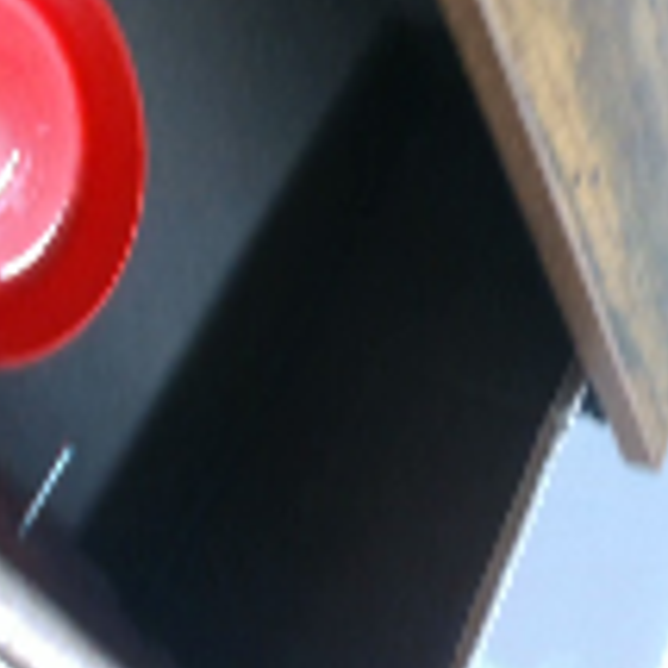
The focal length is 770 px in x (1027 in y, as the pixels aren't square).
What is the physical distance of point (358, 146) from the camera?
19.10 inches

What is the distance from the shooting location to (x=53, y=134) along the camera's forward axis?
364mm

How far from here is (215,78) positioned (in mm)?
428

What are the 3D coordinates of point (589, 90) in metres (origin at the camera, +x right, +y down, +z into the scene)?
(0.085, -0.061, 0.257)

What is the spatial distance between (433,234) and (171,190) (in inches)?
5.58

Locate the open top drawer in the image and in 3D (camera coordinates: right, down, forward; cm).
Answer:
[327, 383], at (-0.3, 2.0, 41.1)

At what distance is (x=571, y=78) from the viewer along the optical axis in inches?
9.83

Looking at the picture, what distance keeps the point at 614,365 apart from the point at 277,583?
17.2 centimetres

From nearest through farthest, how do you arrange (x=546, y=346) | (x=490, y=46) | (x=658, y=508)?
(x=490, y=46) < (x=546, y=346) < (x=658, y=508)

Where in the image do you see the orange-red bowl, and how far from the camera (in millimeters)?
(28, 146), 359 millimeters

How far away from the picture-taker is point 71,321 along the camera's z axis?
0.34m

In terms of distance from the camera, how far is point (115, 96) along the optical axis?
0.35 metres

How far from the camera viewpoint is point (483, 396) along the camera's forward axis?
33.9 centimetres

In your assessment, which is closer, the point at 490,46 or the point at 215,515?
the point at 490,46

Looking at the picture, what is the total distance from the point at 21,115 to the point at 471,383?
224 millimetres

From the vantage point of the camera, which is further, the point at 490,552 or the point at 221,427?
the point at 221,427

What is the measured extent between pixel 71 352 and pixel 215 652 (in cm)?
12.9

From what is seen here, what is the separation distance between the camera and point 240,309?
443mm

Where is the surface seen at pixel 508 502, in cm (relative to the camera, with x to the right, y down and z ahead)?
(7.0, 5.0, 30.6)
